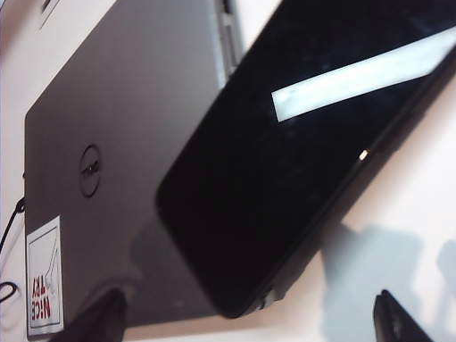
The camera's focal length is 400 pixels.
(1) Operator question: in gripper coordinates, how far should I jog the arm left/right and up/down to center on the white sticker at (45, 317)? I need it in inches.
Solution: You'd move 8 inches to the left and 9 inches down.
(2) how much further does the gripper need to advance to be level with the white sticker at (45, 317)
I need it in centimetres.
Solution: It's 15 centimetres.
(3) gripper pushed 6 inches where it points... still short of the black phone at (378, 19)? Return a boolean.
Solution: false
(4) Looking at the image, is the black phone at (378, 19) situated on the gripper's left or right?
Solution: Confirmed: right.
